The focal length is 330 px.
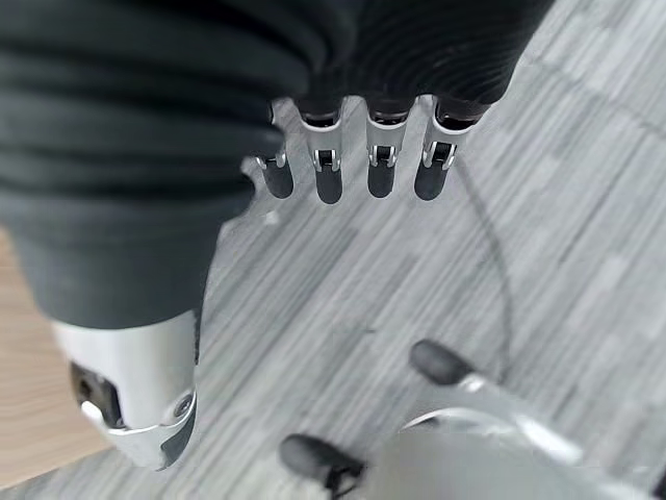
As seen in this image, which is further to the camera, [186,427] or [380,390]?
[380,390]

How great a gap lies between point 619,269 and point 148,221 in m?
0.769

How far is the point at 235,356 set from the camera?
0.655 metres

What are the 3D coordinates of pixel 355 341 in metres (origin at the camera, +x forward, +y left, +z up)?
(0.623, -0.073, -0.144)

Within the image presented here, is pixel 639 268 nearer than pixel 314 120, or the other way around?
pixel 314 120

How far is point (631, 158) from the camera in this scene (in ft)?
1.990

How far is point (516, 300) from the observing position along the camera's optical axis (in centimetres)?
59.1

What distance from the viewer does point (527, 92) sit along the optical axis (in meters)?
0.662

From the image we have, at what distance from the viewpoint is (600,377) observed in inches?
21.56

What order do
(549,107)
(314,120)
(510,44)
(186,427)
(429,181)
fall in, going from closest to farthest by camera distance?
(510,44), (186,427), (314,120), (429,181), (549,107)

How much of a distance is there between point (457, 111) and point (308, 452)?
62.0cm

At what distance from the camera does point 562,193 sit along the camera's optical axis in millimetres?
615

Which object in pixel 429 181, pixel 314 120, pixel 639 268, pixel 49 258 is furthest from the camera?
pixel 639 268

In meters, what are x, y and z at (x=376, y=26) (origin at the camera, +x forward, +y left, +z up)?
(0.061, -0.011, 0.045)

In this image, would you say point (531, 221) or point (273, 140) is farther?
point (531, 221)

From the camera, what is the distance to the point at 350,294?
2.106ft

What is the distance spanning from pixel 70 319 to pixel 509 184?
0.728m

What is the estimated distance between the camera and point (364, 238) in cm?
65.9

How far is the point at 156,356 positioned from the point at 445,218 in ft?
2.129

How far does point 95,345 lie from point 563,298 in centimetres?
70.8

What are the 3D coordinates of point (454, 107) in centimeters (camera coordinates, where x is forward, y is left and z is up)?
(10.9, -4.6, 5.3)

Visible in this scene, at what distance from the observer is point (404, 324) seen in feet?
2.016

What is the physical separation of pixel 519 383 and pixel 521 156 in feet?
1.400
